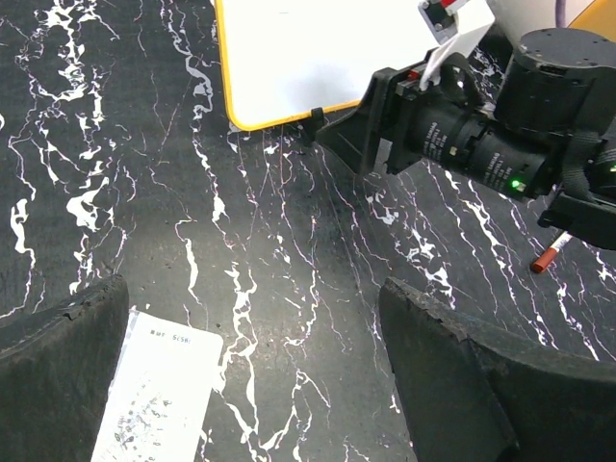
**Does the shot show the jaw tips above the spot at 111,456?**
yes

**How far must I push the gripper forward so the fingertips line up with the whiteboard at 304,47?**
338 millimetres

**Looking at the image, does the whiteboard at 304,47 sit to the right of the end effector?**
yes

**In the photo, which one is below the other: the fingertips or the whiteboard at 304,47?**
the fingertips

